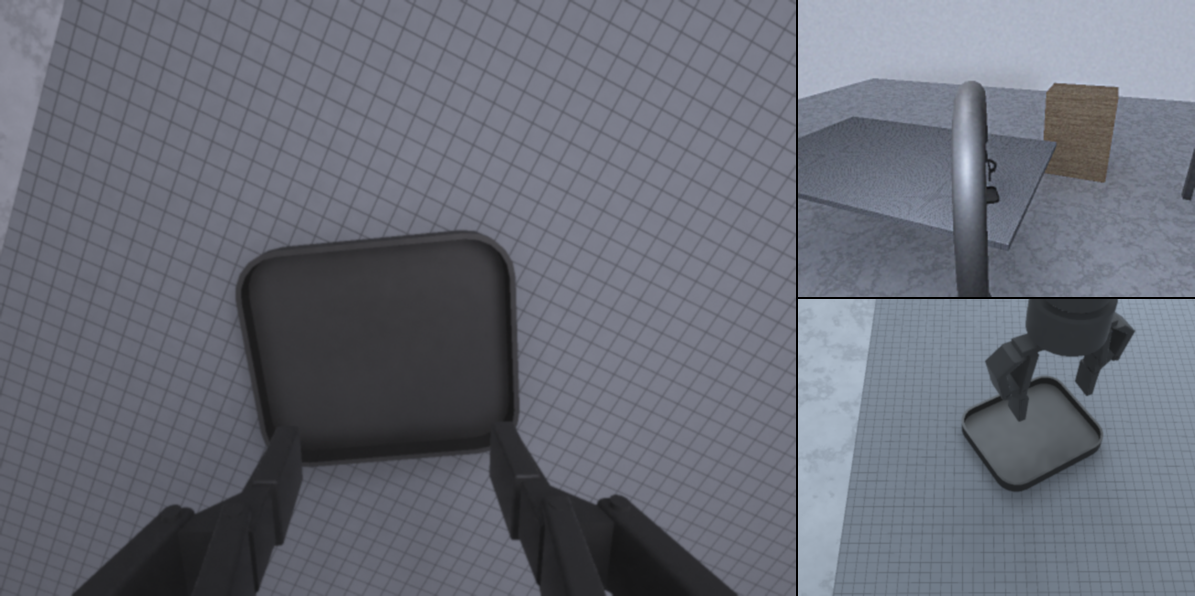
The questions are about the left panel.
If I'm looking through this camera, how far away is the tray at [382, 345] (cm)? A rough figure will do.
Around 21 cm.
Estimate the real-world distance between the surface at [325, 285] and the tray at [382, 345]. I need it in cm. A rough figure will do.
Around 4 cm.
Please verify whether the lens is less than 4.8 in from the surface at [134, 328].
No.
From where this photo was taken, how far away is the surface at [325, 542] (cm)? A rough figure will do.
Around 24 cm.
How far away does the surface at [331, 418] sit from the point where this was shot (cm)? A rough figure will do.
Around 22 cm.
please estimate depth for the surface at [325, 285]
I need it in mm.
Around 201 mm.
